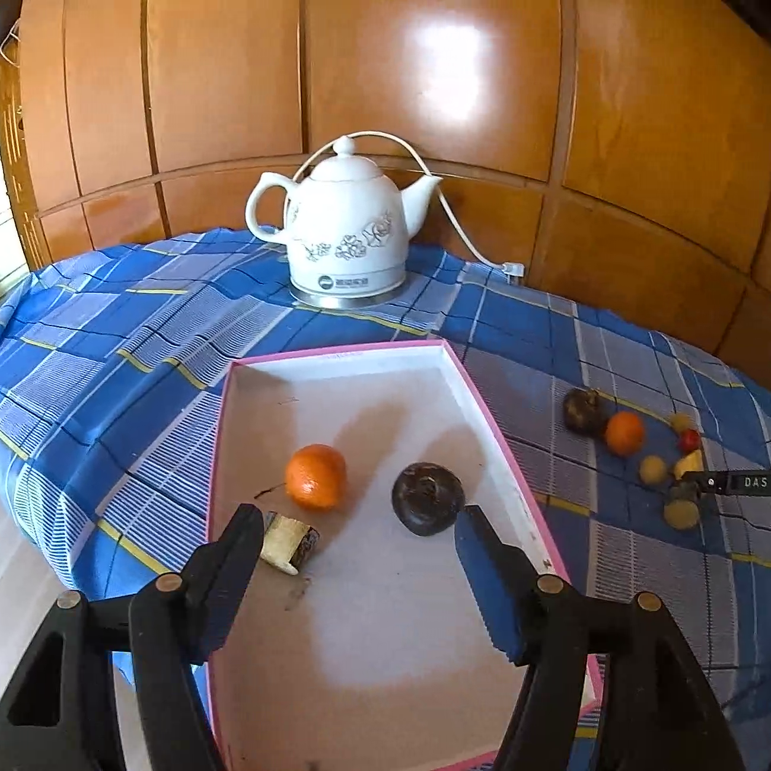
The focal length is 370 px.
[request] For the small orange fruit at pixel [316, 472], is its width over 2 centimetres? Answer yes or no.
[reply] Yes
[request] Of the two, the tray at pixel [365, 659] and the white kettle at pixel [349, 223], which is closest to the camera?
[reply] The nearer one is the tray.
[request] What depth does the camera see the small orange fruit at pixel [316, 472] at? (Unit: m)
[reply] Estimated at 0.204 metres.
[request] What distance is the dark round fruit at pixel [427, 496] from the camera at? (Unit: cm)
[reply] About 20.7 centimetres from the camera.
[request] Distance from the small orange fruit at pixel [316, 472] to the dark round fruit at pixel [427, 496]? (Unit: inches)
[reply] Around 2.6 inches, point to point.
